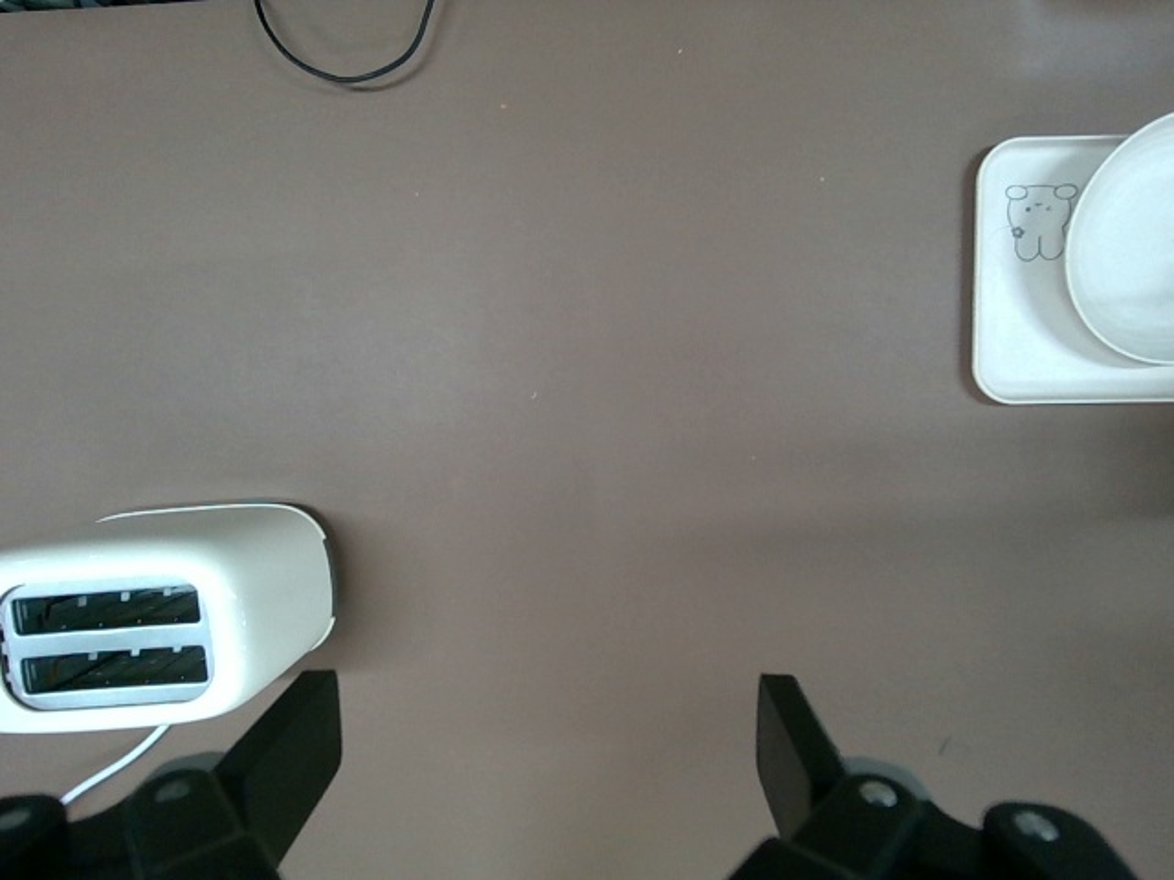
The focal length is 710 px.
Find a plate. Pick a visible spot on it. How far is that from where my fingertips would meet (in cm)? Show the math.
Where the fingertips would meet: at (548, 716), depth ≈ 16.4 cm
Plate: at (1119, 257), depth ≈ 59.8 cm
Forward = object depth − fingertip depth = 59.8 − 16.4 = 43.4 cm
Right of the fingertips ≈ 45.8 cm
Down from the fingertips ≈ -22.4 cm
Straight-line distance = √(forward² + right² + down²) = √(43.4² + 45.8² + (-22.4)²) = 67.0 cm
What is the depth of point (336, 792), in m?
0.650
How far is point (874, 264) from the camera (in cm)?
60.7
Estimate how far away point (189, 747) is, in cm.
64.6
